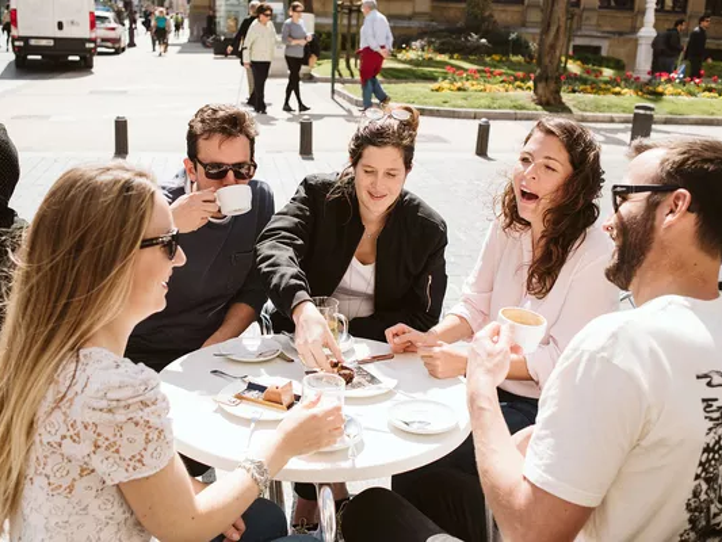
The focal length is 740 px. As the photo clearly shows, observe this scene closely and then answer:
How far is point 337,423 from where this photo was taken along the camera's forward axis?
2048mm

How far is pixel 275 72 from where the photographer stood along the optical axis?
68.0 feet

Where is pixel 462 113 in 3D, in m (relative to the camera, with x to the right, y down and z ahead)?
(2.01, -3.12, 14.64)

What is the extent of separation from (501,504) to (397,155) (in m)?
1.86

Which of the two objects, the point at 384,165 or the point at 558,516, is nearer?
the point at 558,516

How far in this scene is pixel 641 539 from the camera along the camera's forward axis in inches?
65.0

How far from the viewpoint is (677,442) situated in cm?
158

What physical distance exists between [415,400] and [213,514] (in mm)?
862

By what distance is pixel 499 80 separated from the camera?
732 inches

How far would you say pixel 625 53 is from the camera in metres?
32.7

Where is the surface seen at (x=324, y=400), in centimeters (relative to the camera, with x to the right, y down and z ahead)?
(-10, 37, 210)

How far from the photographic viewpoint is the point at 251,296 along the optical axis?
3446mm

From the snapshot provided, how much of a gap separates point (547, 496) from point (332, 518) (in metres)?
0.73

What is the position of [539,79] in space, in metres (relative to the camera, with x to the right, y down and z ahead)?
(3.75, -4.02, 15.56)

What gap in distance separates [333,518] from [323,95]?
16127mm

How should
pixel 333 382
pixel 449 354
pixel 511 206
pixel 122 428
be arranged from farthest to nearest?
pixel 511 206
pixel 449 354
pixel 333 382
pixel 122 428

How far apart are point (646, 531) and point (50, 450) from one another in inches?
52.0

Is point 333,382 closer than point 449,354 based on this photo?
Yes

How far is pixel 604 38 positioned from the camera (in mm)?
32273

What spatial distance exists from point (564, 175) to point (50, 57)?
72.6ft

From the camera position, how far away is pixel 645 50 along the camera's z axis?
25.6 m

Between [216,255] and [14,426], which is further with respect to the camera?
[216,255]

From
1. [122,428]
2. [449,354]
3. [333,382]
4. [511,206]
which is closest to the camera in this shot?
[122,428]
